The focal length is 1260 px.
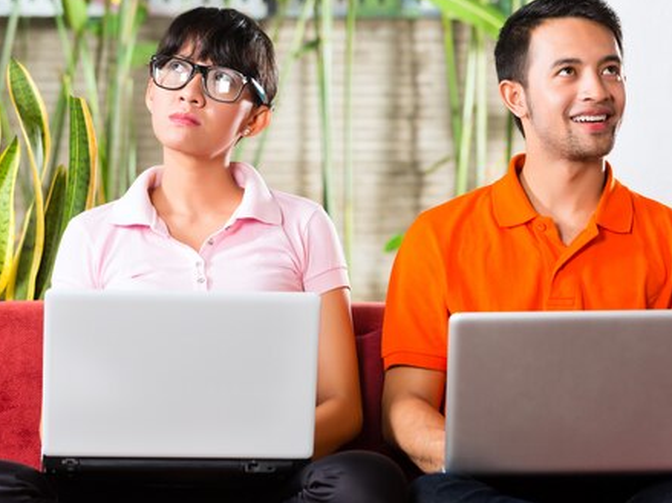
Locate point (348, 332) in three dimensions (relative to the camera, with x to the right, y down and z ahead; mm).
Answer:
(21, 141, 2194)

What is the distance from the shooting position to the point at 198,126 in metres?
2.20

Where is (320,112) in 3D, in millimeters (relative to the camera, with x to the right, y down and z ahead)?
(-39, -361, 3283)

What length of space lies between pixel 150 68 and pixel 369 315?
60 centimetres

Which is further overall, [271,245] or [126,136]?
[126,136]

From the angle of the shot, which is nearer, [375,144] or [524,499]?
[524,499]

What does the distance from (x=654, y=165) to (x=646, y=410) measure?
130 cm

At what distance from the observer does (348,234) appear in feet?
10.8

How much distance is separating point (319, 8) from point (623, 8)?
793 millimetres

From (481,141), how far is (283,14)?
0.61 metres

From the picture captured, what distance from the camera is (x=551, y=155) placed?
2.25 metres

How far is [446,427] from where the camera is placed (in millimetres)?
1773

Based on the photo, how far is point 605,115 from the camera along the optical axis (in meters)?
2.19

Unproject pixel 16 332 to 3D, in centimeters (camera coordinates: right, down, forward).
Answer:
(-56, 14, 224)

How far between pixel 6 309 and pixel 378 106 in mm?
1338

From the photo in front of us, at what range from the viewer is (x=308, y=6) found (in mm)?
3274

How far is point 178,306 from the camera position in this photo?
168cm

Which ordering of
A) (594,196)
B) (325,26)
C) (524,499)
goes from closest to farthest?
(524,499) < (594,196) < (325,26)

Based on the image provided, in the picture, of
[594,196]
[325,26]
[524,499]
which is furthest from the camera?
[325,26]

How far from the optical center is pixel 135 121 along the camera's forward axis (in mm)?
3307

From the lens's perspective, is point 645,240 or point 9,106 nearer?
point 645,240

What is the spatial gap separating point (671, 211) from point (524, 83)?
357mm

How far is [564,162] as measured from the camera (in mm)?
2255
